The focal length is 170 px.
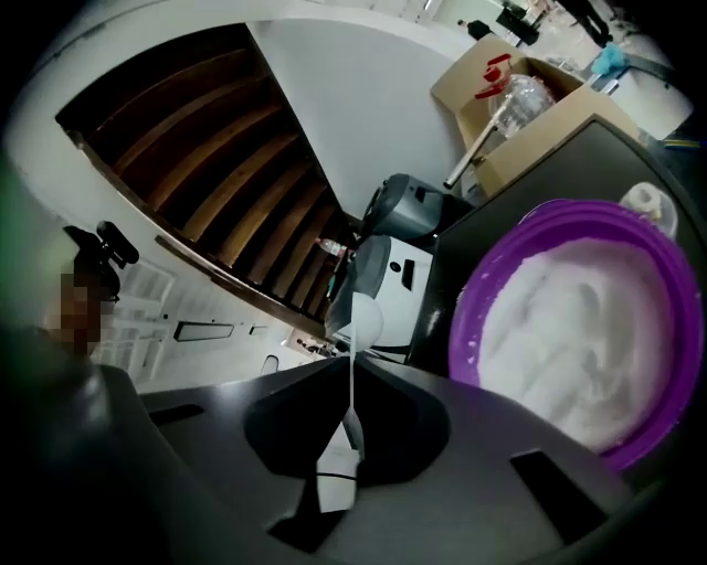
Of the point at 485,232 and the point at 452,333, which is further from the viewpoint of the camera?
the point at 485,232

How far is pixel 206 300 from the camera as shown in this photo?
1.817m

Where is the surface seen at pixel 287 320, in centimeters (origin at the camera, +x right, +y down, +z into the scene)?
(-65.3, 44.1, 157.4)

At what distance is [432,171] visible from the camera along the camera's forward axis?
1.126 m

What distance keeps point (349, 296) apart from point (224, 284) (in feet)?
5.152

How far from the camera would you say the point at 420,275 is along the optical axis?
26.87 inches

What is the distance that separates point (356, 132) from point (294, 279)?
52.64 inches

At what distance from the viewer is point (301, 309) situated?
64.15 inches

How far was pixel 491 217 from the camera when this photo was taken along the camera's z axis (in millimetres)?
329

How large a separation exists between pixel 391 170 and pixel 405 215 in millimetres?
579

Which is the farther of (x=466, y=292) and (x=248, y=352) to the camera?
(x=248, y=352)

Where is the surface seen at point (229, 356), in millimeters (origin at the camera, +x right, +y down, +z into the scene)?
(-2364, 1540, 2571)

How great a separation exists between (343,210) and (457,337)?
193.7 cm

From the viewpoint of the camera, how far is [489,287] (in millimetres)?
131

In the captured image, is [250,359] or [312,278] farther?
[250,359]

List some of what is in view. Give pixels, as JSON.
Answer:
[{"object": "thin white spoon", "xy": [362, 322]}]

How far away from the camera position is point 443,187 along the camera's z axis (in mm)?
1197

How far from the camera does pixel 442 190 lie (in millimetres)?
1223
